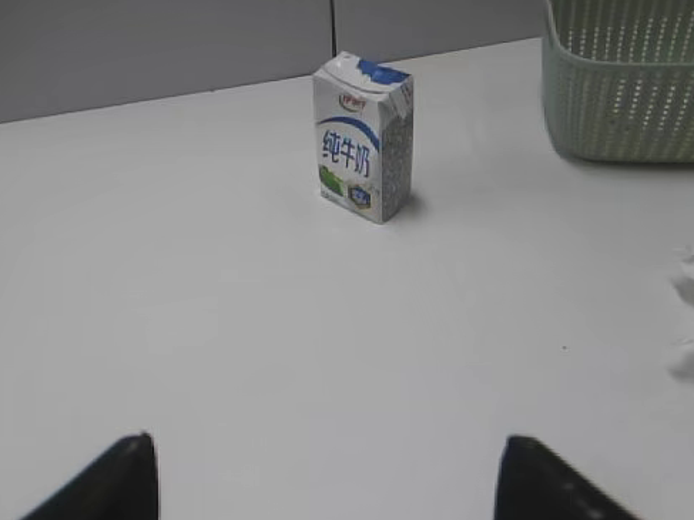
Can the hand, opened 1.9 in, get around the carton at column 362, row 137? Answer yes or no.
No
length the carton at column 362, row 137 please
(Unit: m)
Roughly 0.107 m
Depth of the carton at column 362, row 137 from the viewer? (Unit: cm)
Roughly 46.9 cm
